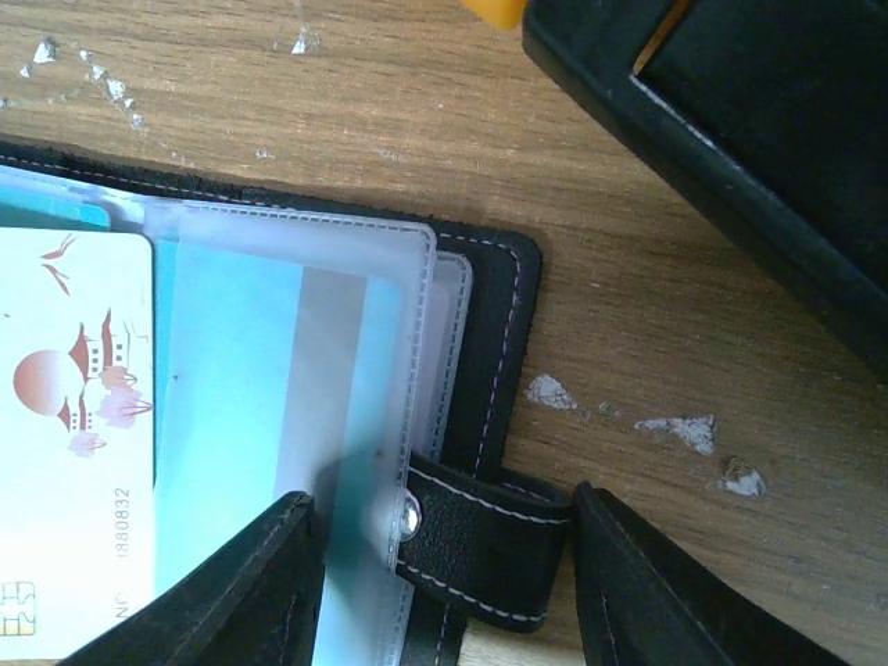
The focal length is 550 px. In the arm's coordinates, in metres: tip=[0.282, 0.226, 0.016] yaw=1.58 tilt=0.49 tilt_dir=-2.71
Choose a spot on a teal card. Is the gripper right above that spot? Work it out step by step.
Teal card: pixel (237, 418)
Where the gripper would land: (449, 521)
Gap right in the picture ≈ -0.038 m
Gap up in the picture ≈ 0.017 m
Picture right, in the arm's axes = (cos(yaw), sin(yaw)) = (cos(1.58), sin(1.58)) = (-0.009, 1.000)
Picture up, in the arm's axes = (-sin(yaw), cos(yaw)) = (-1.000, -0.009)
Move = gap right × picture right + gap up × picture up = -0.038 × (-0.009, 1.000) + 0.017 × (-1.000, -0.009) = (-0.017, -0.038) m
Goal = tip + move = (0.282, 0.226) + (-0.017, -0.038) = (0.265, 0.188) m
Length of the move = √((-0.017)² + (-0.038)²) = 0.042 m
Lined up (within 0.02 m)? 0.042 ≥ 0.02, so no
